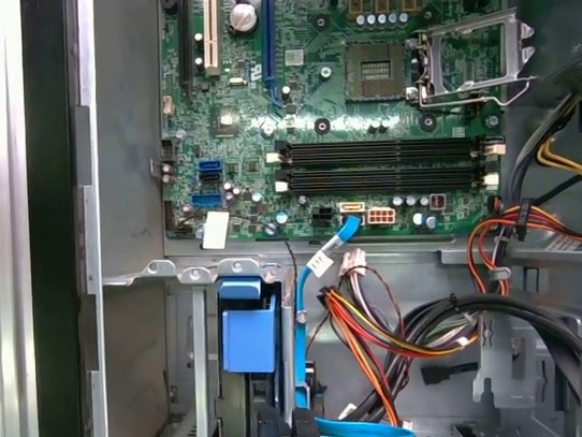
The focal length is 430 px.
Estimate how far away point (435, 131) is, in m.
0.302
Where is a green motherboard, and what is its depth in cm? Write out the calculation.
Pixel: (295, 129)
Edge pixels: (162, 120), (500, 120)
Size in pixels = 500 − 162 = 338 px
True size ≈ 24.4 cm
Depth = focal length × true size ÷ size in pixels = 430 × 24.4 ÷ 338 = 31.0 cm
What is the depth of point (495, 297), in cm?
25.1
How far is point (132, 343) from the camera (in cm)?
26.9
